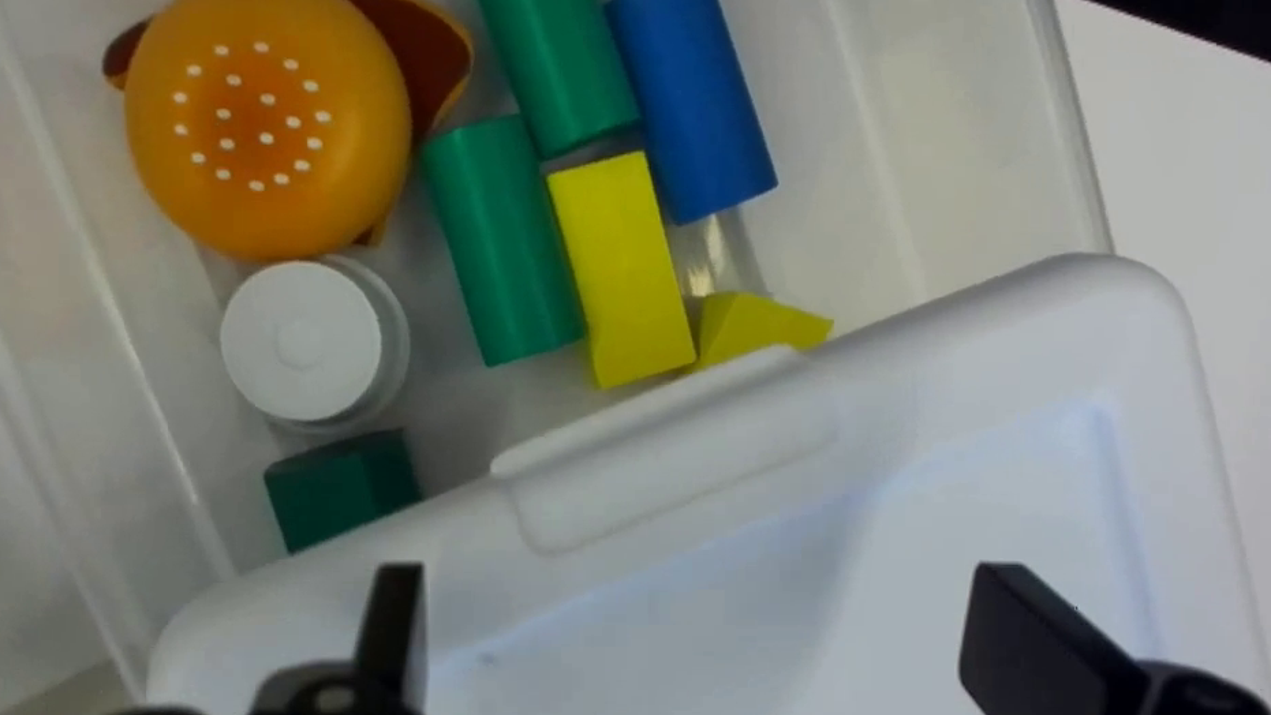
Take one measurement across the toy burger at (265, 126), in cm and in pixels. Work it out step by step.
Actual size ≈ 7.2 cm
Edges: (127, 126), (436, 126)
Apparent size = 436 − 127 = 309 px
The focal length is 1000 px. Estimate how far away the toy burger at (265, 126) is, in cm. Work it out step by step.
Depth = focal length × actual size ÷ apparent size = 1000 × 7.2 ÷ 309 = 23.3 cm
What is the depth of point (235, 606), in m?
0.162
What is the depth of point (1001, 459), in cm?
17.5
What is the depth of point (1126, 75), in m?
0.294
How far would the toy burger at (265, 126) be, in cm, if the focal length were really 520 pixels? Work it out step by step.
Depth = focal length × actual size ÷ apparent size = 520 × 7.2 ÷ 309 = 12.1 cm
